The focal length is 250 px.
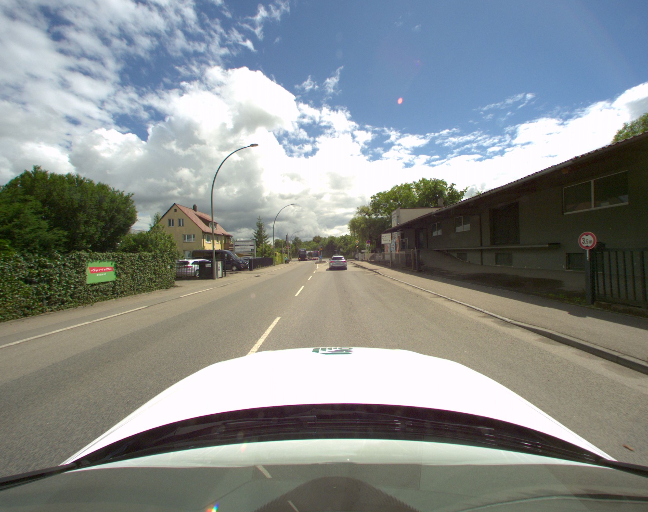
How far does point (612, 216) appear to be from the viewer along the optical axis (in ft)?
31.3

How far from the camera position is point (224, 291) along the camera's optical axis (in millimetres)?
12392

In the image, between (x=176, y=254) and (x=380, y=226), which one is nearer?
(x=176, y=254)

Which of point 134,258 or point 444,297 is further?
point 134,258

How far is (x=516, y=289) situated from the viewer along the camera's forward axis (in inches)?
331

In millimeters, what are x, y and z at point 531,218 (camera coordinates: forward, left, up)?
(13407, -11513, 2047)

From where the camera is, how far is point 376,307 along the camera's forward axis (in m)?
7.10

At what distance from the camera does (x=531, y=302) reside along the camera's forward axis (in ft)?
21.6

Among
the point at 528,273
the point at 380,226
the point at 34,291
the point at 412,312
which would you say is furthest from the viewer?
the point at 380,226

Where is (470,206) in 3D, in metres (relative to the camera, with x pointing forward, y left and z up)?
(14.80, -8.90, 2.94)

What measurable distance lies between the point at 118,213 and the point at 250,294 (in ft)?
20.9

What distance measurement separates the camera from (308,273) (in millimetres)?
20625

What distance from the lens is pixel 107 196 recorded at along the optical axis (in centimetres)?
955

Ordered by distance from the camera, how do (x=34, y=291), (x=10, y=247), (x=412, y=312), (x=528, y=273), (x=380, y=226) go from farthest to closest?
1. (x=380, y=226)
2. (x=528, y=273)
3. (x=34, y=291)
4. (x=10, y=247)
5. (x=412, y=312)

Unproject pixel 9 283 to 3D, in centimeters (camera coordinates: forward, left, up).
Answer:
(681, 839, -73)

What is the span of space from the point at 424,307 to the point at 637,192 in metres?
9.41

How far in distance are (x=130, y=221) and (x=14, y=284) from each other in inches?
174

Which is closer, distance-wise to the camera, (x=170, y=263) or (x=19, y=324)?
(x=19, y=324)

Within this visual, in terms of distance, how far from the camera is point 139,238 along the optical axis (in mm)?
13042

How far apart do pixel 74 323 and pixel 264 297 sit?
5.17m

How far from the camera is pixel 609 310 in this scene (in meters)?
5.30

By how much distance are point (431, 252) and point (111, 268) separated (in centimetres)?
2361

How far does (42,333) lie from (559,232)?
19221mm
